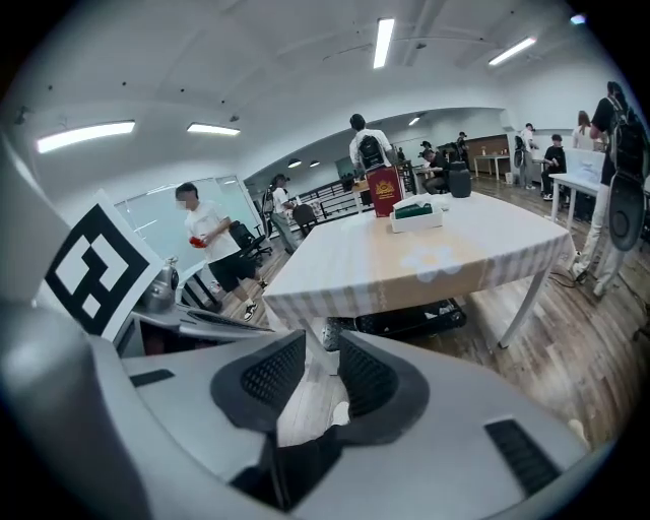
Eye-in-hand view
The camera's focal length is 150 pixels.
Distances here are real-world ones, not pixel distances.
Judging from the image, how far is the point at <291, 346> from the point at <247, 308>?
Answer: Approx. 219 centimetres
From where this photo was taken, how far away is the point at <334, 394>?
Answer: Approx. 73 centimetres
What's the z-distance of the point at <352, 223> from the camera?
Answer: Approx. 93 centimetres
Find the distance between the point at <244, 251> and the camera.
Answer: Approx. 303 centimetres
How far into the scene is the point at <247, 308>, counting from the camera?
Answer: Approx. 192 centimetres
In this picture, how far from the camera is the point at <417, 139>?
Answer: Approx. 368 centimetres
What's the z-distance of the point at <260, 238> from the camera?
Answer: Approx. 349 centimetres
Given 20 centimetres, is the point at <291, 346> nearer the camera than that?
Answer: Yes
